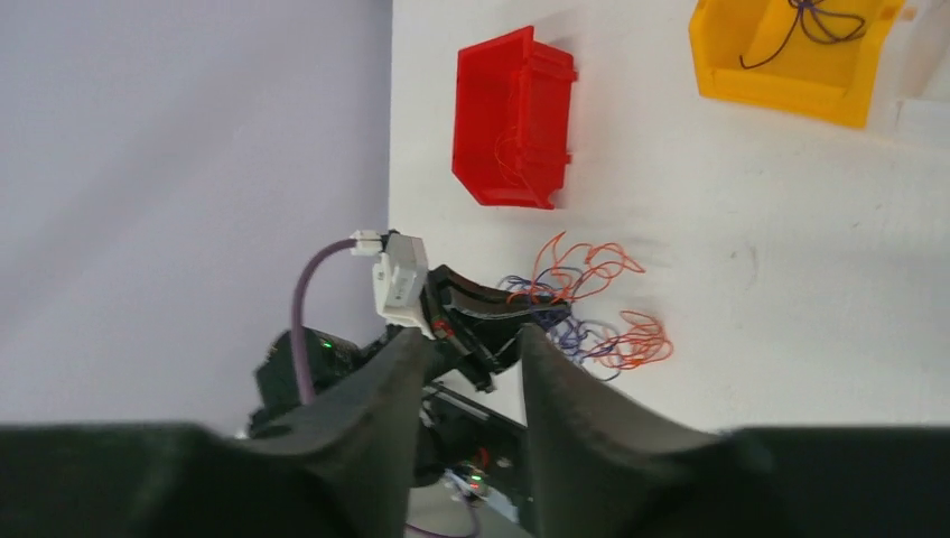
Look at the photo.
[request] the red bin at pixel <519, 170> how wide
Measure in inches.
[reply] 5.3
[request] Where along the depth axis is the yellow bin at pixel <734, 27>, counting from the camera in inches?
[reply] 14.3
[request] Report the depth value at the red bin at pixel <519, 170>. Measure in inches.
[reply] 19.4
